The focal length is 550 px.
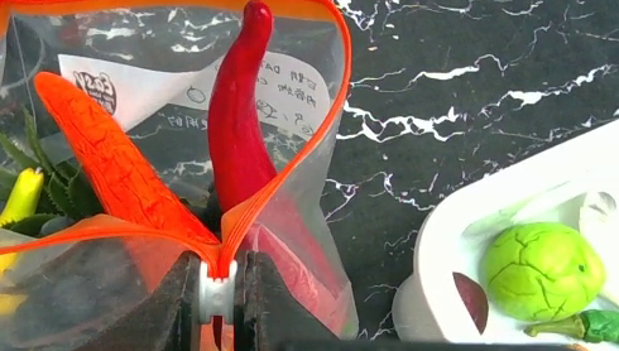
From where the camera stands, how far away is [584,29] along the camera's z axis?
1.671ft

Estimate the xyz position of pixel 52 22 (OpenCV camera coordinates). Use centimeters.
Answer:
(-11.1, -6.6, 22.8)

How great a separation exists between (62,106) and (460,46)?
0.35 metres

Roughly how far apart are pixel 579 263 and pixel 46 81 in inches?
12.73

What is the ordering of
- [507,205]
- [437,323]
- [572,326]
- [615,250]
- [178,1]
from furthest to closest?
[615,250] → [572,326] → [507,205] → [437,323] → [178,1]

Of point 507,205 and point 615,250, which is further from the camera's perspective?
point 615,250

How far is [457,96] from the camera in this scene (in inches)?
18.28

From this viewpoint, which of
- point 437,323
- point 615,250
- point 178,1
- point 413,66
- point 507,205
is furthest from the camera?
point 413,66

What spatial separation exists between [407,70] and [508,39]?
0.321 feet

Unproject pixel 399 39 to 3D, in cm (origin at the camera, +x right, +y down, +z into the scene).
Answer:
(7.4, -11.4, 47.5)

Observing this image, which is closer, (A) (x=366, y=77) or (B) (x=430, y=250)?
(B) (x=430, y=250)

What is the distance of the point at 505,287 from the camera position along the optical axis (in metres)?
0.37

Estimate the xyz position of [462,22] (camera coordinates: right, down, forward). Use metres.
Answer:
(0.130, -0.131, 0.491)

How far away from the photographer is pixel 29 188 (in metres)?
0.24

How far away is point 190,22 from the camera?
21.2cm

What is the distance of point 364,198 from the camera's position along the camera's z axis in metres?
0.42

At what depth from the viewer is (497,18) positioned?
0.50 meters

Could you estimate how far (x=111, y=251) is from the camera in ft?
0.55

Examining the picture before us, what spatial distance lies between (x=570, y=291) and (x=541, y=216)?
0.204 ft

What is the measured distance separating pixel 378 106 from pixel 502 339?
0.20 meters

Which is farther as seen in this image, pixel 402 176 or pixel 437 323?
pixel 402 176

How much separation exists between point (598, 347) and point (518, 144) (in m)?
0.16

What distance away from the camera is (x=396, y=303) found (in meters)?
0.37
